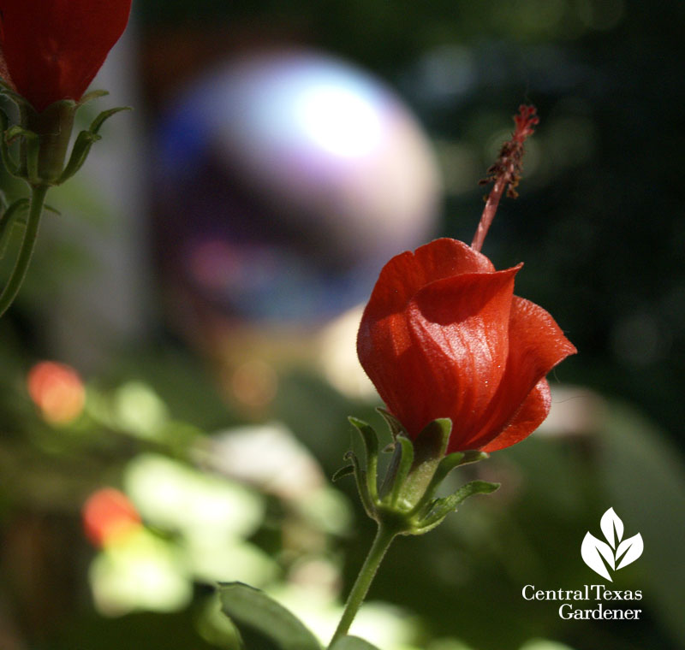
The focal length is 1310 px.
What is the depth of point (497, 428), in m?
0.143
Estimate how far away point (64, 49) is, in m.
0.143
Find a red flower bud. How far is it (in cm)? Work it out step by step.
Pixel: (460, 346)
Opposite edges: (384, 266), (535, 427)
Size in the image = √((535 − 384)² + (427 − 266)²) = 221 px
Actual size ≈ 2.4 cm
Distance from the camera = focal length × actual size / size in the image = 1310 × 2.4 / 221 = 14.2 cm
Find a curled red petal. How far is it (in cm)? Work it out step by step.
Pixel: (442, 350)
Opposite edges: (389, 408), (515, 268)
Size in the image = √((515 − 389)² + (408 − 268)²) = 188 px
Actual size ≈ 2.0 cm
Distance from the camera = focal length × actual size / size in the image = 1310 × 2.0 / 188 = 13.9 cm
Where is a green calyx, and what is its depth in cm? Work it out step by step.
Pixel: (410, 476)
Opposite edges: (340, 469), (497, 487)
Size in the image = √((497 − 340)² + (487 − 469)²) = 158 px
Actual size ≈ 1.7 cm
Distance from the camera = focal length × actual size / size in the image = 1310 × 1.7 / 158 = 14.1 cm
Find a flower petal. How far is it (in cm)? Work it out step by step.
Pixel: (523, 366)
Opposite edges: (484, 446), (547, 313)
Size in the image = √((547 − 484)² + (446 − 313)²) = 147 px
Actual size ≈ 1.6 cm
Distance from the camera = focal length × actual size / size in the image = 1310 × 1.6 / 147 = 14.3 cm
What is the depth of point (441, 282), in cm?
13.8
